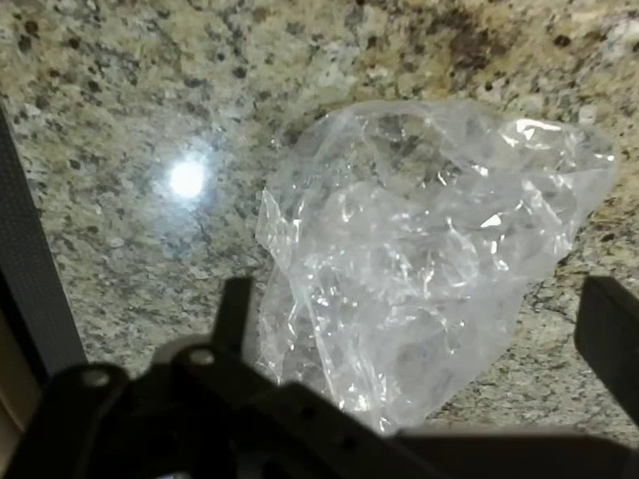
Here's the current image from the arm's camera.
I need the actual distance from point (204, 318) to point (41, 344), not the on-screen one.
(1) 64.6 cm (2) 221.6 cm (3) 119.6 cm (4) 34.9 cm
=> 2
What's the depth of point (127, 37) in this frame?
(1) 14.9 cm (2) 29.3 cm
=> 2
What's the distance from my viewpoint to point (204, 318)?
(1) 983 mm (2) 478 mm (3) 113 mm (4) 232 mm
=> 2
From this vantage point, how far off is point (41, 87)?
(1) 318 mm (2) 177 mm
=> 1
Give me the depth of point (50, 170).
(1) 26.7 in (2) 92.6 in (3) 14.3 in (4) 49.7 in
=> 3
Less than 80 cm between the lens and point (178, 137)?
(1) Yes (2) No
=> 1
